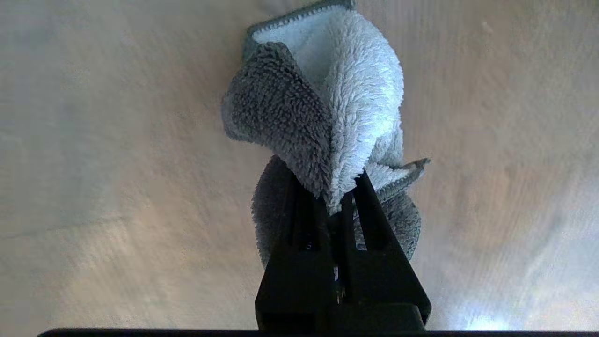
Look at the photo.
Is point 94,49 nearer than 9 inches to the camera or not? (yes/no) yes
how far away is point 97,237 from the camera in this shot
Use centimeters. Close to 22.0 centimeters.
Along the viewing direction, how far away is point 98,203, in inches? Close to 8.2 inches.
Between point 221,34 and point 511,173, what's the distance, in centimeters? They're about 26.0 centimeters apart.
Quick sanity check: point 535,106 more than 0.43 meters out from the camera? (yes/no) no
